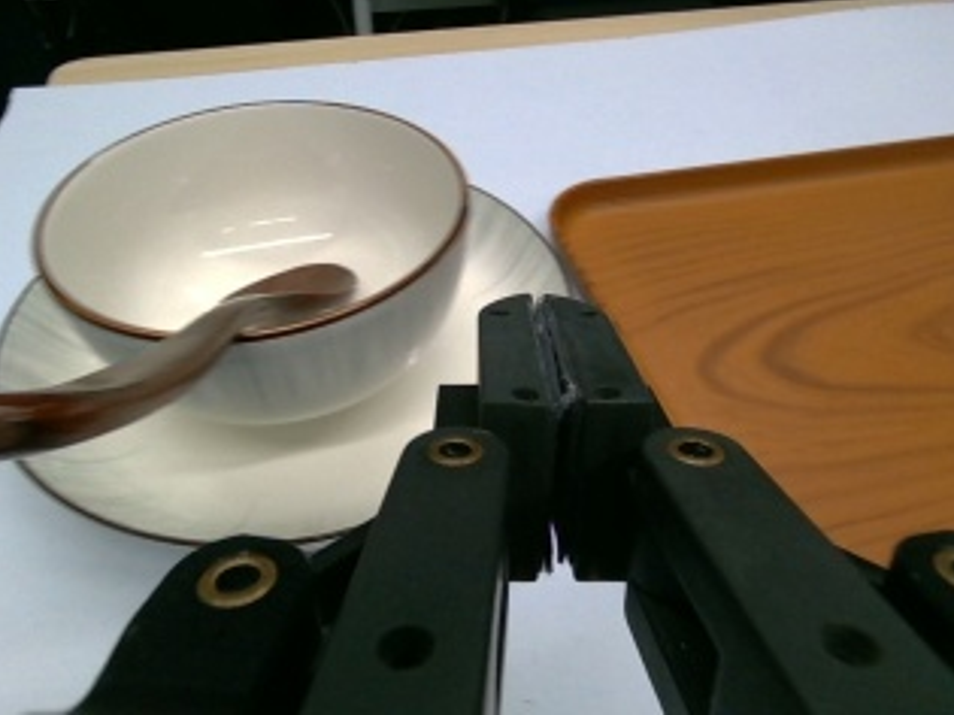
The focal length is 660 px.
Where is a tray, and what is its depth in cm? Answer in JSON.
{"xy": [864, 298], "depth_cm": 27.0}
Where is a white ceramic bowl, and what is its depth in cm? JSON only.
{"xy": [249, 192], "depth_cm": 22.1}
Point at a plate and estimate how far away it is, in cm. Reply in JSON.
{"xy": [189, 480], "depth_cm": 18.7}
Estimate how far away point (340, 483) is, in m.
0.193
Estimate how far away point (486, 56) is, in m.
0.435
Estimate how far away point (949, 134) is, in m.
0.385
